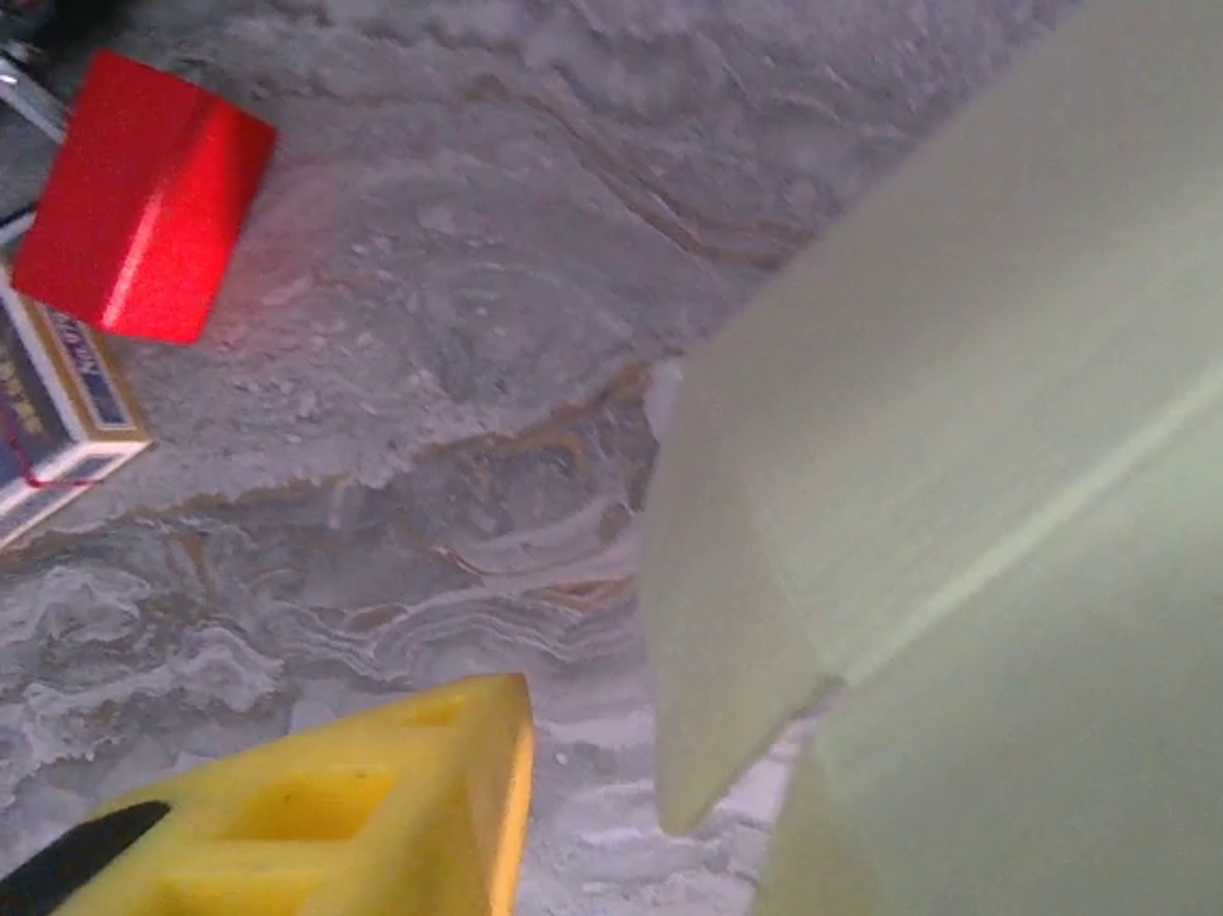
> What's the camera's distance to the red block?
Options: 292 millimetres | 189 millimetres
189 millimetres
